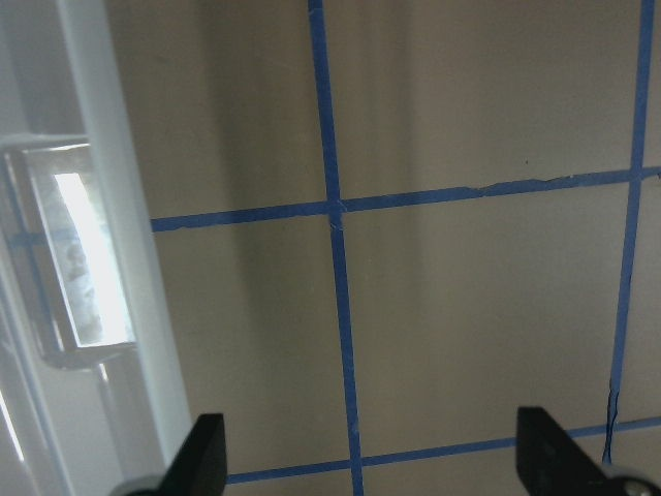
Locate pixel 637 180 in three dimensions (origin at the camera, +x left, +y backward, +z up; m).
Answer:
(-0.239, -0.377, 0.051)

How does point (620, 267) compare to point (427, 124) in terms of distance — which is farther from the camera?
point (620, 267)

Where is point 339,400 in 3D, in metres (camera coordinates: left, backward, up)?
(-0.002, -0.416, -0.136)

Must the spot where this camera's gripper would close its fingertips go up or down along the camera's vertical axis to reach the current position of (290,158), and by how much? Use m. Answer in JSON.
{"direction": "up", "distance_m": 0.123}

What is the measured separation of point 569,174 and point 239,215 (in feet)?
0.84

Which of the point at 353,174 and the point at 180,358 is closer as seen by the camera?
the point at 353,174

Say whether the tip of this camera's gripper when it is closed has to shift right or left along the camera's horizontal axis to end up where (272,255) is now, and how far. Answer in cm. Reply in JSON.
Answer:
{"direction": "left", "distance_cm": 6.1}

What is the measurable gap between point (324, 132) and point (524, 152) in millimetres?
152

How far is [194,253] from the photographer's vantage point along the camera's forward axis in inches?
14.45

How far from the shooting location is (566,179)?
372mm

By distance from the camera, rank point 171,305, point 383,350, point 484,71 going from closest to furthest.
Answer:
1. point 484,71
2. point 171,305
3. point 383,350

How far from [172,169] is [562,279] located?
1.057 feet

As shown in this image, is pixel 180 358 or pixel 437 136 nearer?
pixel 437 136

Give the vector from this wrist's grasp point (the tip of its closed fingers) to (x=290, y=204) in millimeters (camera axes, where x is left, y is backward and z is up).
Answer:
(46, -202, 91)

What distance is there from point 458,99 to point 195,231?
0.22 metres

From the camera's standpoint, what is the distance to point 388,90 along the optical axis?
1.122ft

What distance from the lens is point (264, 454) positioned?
0.43 meters

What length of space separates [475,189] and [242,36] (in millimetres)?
203

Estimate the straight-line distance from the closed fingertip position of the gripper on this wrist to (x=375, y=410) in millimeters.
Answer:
278

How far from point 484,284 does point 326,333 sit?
5.37 inches

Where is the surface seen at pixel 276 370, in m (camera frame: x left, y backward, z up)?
(0.051, -0.403, -0.106)

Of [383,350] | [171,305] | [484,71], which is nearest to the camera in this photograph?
[484,71]

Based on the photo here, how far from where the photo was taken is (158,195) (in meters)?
0.35

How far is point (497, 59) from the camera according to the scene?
341 mm

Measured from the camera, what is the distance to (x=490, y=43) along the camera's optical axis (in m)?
0.34

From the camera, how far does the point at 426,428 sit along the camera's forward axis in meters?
0.43

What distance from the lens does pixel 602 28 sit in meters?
0.34
